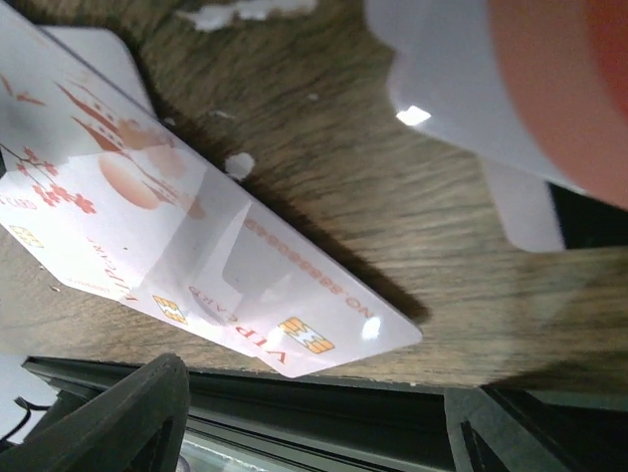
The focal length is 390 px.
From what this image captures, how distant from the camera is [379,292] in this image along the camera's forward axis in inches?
2.63

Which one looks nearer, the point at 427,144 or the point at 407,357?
the point at 427,144

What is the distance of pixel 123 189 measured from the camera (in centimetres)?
7.6

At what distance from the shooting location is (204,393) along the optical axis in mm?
218

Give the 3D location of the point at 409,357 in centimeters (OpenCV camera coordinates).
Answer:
(1.9, 2.5, 7.9)

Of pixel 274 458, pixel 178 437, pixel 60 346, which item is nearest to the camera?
pixel 178 437

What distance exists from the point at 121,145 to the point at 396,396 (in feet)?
0.390

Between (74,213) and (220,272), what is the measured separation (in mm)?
43

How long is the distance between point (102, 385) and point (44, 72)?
34.9 cm

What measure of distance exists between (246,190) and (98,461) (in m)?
0.049

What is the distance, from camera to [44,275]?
15.6cm

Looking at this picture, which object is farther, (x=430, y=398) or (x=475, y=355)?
(x=430, y=398)

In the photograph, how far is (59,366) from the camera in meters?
0.439

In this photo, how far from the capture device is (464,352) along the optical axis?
0.070 m

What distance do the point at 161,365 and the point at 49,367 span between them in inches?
20.44

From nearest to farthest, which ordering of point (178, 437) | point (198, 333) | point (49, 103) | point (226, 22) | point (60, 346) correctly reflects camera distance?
point (226, 22)
point (49, 103)
point (178, 437)
point (198, 333)
point (60, 346)

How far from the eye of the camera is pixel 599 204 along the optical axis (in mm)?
39

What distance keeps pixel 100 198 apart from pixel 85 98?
2.8cm

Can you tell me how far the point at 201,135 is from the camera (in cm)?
5.7

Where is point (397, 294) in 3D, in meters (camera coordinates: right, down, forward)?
(0.014, 0.010, 0.065)

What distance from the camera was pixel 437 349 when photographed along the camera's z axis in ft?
0.238

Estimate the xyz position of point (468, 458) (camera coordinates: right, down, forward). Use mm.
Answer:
(34, 49, 85)
